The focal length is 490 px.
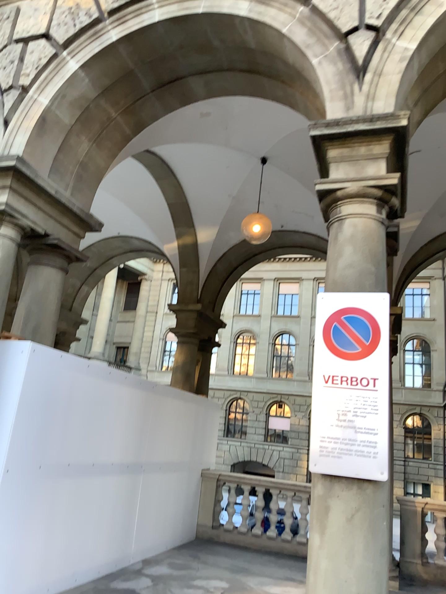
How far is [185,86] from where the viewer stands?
4832 millimetres

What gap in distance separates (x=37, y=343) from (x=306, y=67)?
10.8ft

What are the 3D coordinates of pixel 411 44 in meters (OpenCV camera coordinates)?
(1.27, -1.66, 3.31)

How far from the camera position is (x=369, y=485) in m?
2.62

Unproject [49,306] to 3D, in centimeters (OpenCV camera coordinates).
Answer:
(-165, 15, 470)

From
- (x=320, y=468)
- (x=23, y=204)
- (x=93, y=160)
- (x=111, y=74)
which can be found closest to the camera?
(x=320, y=468)

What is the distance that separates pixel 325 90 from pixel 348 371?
1933 mm

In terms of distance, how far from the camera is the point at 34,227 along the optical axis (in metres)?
4.41

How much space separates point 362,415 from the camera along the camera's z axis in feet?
8.68

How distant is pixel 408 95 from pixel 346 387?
2.43 metres

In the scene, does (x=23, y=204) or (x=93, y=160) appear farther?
(x=93, y=160)

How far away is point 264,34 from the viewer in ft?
13.0

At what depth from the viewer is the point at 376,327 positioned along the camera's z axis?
275 centimetres

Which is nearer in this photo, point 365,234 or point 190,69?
point 365,234

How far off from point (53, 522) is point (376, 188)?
390 centimetres

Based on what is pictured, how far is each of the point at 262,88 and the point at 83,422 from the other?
3645 millimetres

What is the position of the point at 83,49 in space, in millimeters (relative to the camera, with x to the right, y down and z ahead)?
(-1202, -2102, 4273)

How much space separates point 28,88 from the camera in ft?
14.4

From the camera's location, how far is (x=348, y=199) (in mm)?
3135

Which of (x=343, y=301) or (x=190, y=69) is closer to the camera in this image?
(x=343, y=301)

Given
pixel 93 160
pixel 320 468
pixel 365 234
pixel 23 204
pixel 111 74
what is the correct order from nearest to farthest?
pixel 320 468, pixel 365 234, pixel 23 204, pixel 111 74, pixel 93 160

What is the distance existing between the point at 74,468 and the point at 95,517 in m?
0.63

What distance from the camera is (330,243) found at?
3178mm
